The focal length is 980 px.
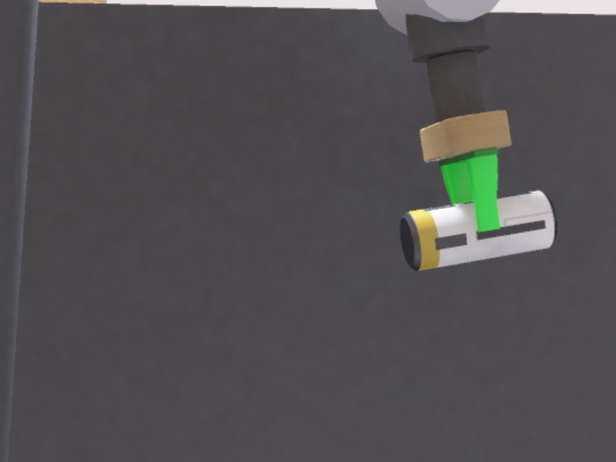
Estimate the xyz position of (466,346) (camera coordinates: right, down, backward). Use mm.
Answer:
(167, 122, -1023)

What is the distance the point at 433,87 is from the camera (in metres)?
0.867

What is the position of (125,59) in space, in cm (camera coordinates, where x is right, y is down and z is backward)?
(-18.7, -17.7, -101.6)

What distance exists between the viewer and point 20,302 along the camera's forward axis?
1028 millimetres

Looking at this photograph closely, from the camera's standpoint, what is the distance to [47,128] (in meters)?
1.020

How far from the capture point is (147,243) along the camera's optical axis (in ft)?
3.359

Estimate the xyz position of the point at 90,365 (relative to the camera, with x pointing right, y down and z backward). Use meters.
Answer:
(-0.227, 0.140, -1.030)

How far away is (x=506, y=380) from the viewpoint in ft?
3.359

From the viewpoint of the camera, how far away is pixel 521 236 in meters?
0.858

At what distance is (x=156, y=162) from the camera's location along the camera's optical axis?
102.0 centimetres

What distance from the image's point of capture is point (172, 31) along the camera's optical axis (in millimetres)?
1014

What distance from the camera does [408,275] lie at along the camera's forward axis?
1021 millimetres
